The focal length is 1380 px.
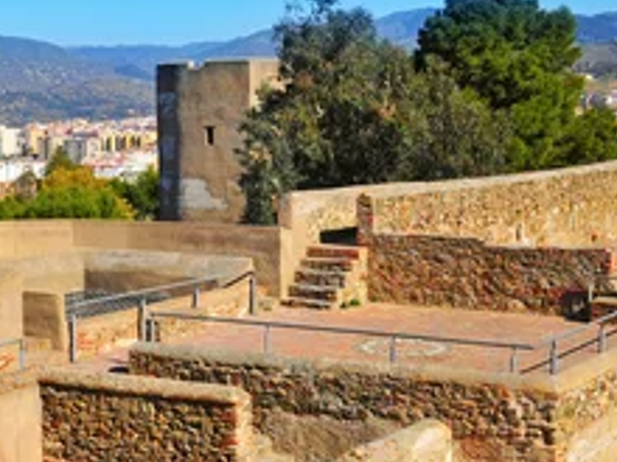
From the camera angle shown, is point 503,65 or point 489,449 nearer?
point 489,449

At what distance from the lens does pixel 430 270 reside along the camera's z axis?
15.3m

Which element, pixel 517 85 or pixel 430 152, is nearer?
pixel 430 152

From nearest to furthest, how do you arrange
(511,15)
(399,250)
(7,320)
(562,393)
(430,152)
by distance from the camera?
(562,393), (7,320), (399,250), (430,152), (511,15)

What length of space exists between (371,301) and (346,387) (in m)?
5.44

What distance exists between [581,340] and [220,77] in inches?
662

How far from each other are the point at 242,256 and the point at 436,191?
2.63m

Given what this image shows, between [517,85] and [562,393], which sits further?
[517,85]

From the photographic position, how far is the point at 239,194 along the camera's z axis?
28.1 metres

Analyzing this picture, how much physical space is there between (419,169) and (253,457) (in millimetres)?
14096

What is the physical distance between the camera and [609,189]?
839 inches

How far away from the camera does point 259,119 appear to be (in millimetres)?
26388

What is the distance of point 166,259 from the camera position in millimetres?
16105

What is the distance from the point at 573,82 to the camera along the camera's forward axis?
41.1 metres

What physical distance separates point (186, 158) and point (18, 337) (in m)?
17.5

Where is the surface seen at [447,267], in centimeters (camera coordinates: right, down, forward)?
(153, 40, 1524)

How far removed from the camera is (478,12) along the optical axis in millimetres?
46437

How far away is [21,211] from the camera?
38.2m

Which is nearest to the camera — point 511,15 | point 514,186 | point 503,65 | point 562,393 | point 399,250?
point 562,393

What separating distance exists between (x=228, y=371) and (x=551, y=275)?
4822mm

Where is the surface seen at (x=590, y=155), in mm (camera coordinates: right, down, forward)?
(7350, -1951, 36508)

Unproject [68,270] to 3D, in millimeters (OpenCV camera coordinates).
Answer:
(-2858, 468, 16431)

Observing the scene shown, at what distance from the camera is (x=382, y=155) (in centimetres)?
2436
